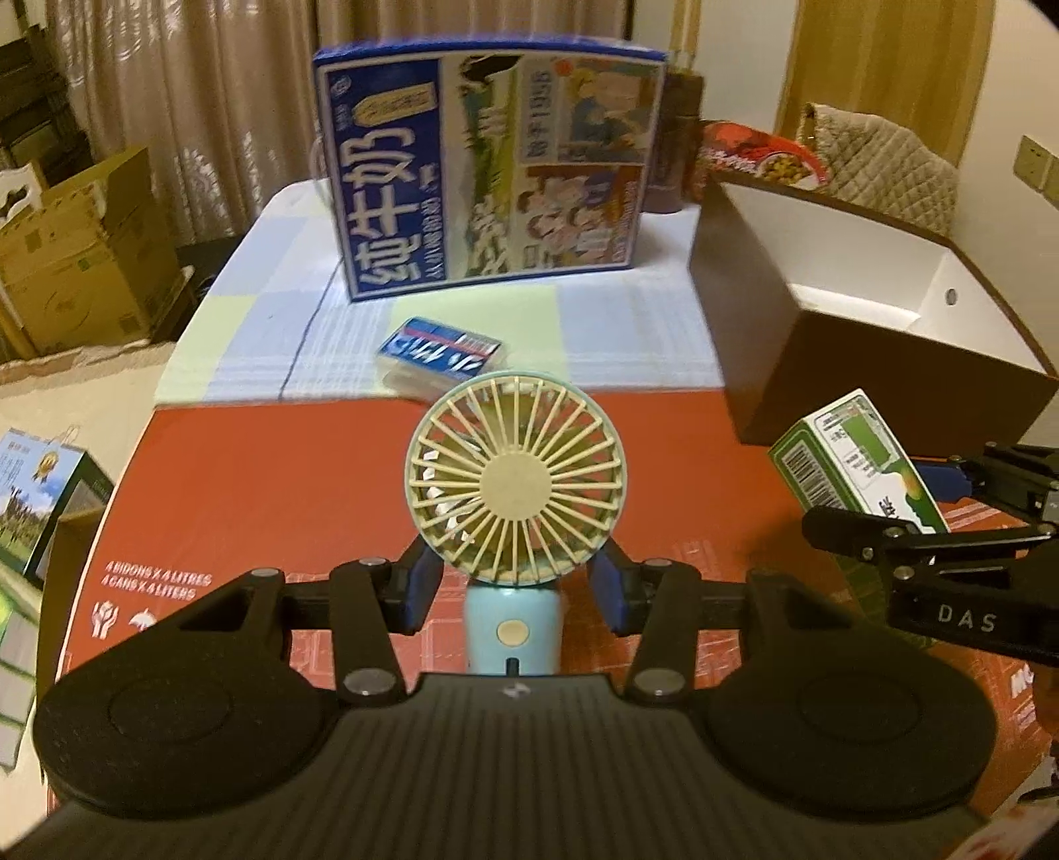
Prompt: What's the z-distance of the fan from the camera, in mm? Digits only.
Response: 128

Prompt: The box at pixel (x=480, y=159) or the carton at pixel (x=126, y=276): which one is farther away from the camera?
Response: carton

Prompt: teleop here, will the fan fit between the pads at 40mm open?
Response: no

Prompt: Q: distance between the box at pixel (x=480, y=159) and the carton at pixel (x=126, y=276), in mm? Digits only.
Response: 917

